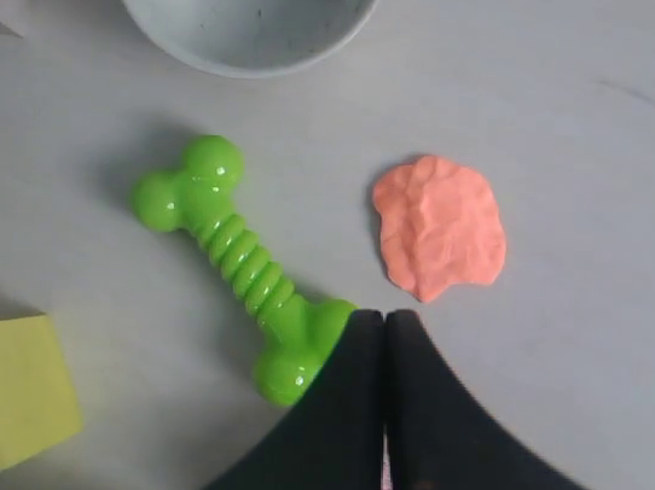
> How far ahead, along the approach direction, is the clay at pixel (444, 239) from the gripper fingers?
17.0 cm
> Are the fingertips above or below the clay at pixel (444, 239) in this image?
below
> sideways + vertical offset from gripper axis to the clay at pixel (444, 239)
3.3 cm to the right, 5.5 cm down
